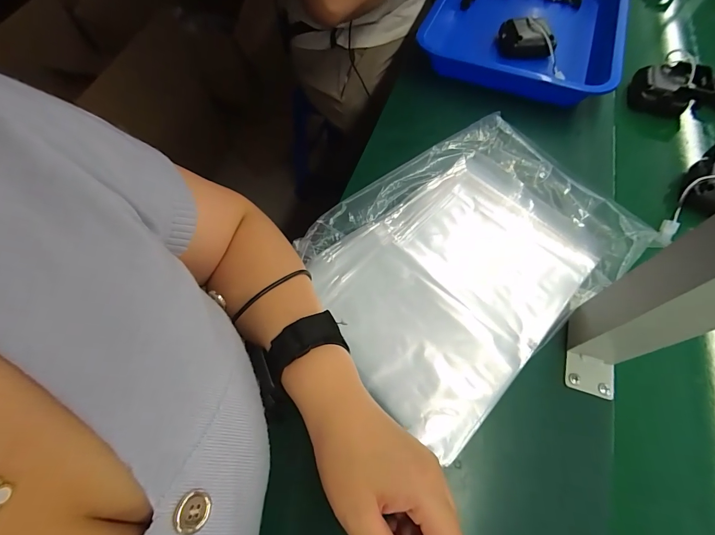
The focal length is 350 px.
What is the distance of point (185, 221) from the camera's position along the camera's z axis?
0.250m

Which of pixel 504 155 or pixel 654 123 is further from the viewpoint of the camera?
pixel 654 123

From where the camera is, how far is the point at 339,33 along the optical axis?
0.732m

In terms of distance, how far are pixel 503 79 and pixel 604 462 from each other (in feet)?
1.489

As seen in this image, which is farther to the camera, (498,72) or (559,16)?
(559,16)

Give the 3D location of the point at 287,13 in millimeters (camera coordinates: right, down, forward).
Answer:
(-159, -583, 792)

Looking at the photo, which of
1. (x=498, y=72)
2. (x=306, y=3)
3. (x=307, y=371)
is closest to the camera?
(x=307, y=371)

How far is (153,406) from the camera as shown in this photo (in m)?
0.176

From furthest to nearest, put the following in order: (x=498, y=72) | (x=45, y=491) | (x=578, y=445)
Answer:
(x=498, y=72)
(x=578, y=445)
(x=45, y=491)

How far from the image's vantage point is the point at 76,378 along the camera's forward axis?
15.8 cm

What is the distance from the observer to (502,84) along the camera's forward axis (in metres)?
0.473

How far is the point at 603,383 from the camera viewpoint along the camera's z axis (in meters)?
0.304

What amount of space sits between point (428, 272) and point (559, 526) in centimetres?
22.9

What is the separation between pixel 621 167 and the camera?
1.833 ft

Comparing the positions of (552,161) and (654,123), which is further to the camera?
(654,123)

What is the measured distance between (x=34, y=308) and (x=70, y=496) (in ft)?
0.275

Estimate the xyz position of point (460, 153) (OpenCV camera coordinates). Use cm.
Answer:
(12.8, -14.1, 42.4)

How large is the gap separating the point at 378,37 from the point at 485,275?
2.171ft

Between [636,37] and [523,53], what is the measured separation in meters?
0.459

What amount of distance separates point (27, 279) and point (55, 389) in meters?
0.049

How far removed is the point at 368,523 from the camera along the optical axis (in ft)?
0.662

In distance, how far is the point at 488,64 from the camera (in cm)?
44.9

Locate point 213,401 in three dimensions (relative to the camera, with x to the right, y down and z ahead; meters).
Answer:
(-0.078, 0.073, 0.197)
